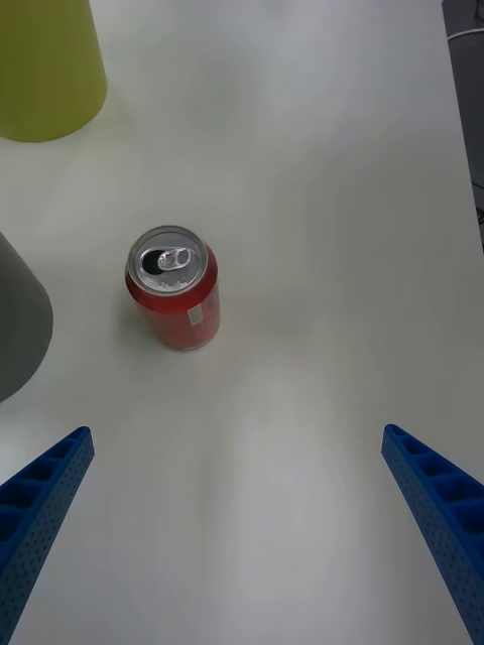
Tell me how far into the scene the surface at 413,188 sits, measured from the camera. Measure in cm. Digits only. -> 45
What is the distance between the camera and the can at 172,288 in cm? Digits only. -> 27
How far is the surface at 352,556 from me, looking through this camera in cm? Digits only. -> 32
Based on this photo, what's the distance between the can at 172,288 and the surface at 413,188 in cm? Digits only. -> 33
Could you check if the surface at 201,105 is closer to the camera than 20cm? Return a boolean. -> False
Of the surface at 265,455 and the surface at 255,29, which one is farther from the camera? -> surface at 255,29
